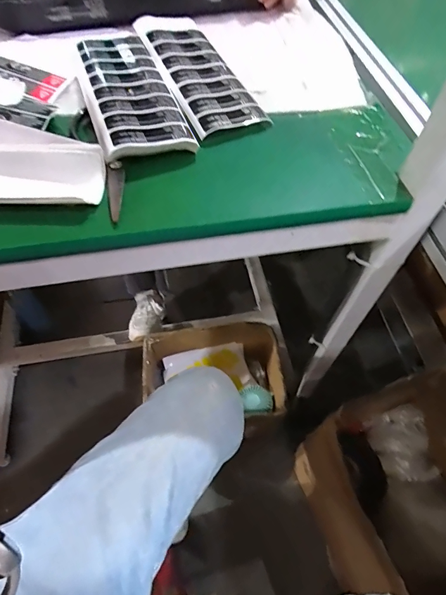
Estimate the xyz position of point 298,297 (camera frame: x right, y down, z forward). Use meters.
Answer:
(0.254, 0.001, 1.253)

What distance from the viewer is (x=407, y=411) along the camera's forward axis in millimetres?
871

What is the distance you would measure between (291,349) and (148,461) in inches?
34.44

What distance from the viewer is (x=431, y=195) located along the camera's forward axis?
37.3 cm

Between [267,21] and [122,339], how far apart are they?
32.99 inches

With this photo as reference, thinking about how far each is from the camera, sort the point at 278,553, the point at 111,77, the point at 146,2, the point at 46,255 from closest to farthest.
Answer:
the point at 46,255 < the point at 111,77 < the point at 146,2 < the point at 278,553

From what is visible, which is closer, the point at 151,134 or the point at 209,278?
the point at 151,134

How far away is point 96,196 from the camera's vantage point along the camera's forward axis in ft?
1.281

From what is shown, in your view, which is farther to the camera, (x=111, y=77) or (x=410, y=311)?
(x=410, y=311)

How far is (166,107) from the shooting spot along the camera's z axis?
0.407 metres

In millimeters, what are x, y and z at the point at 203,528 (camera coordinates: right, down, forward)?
(-48, 551, 886)

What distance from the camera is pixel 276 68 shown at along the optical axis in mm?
484

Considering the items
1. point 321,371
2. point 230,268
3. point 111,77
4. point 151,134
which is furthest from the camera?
point 230,268

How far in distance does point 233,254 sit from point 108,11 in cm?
37.1

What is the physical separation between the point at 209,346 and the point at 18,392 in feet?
1.806

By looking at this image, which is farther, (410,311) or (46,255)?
(410,311)

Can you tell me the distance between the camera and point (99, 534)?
0.383 meters

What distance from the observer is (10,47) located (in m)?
0.470

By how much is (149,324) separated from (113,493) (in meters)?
0.642

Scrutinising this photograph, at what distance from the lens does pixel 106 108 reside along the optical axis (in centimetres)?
38.6

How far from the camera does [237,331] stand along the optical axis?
99.9cm

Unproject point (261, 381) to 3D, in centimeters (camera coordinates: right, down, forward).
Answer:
(11.5, 24.8, 109.8)

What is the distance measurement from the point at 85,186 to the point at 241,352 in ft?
2.476
